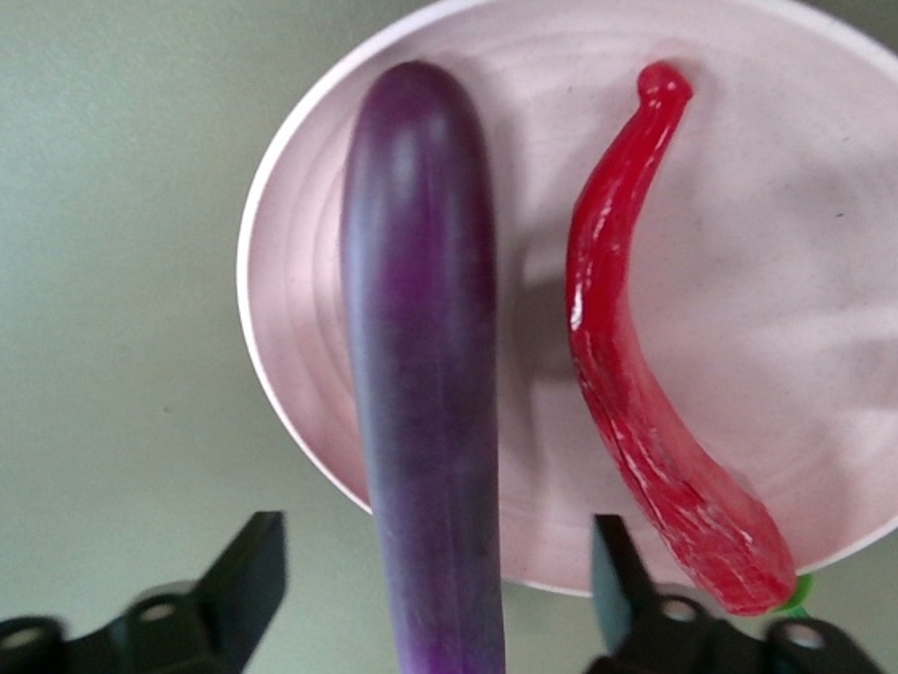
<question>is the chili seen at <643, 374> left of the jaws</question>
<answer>No.</answer>
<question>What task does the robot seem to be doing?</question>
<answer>Picking or placing vegetables</answer>
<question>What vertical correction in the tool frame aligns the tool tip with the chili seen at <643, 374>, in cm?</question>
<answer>Up by 4.1 cm.</answer>
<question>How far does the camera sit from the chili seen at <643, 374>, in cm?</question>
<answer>Around 17.3 cm.</answer>
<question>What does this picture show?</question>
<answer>A long purple eggplant and a curved red chili pepper lie on a pale pink plate on a grey-green surface, with black gripper fingers at the bottom edge.</answer>
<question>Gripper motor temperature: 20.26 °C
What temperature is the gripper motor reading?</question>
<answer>The gripper motor reads 20.26 °C.</answer>
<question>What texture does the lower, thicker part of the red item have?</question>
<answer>Wrinkled and creased</answer>
